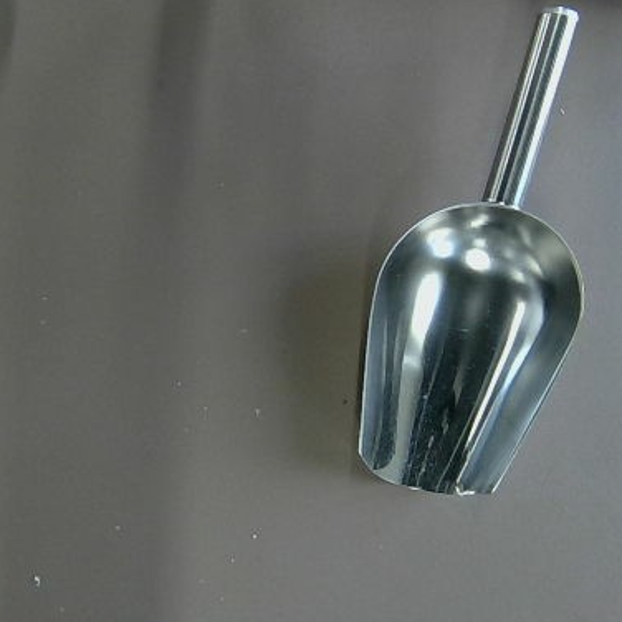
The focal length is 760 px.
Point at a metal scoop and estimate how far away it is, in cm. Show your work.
Pixel: (475, 305)
Edge pixels: (421, 222), (581, 286)
Size in the image = sqrt((581 - 421)**2 + (286 - 222)**2) = 172 px
Actual size ~ 7.9 cm
Depth = focal length * actual size / size in the image = 760 * 7.9 / 172 = 34.9 cm
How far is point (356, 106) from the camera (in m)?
0.403
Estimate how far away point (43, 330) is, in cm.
39.9
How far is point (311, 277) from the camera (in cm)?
39.9
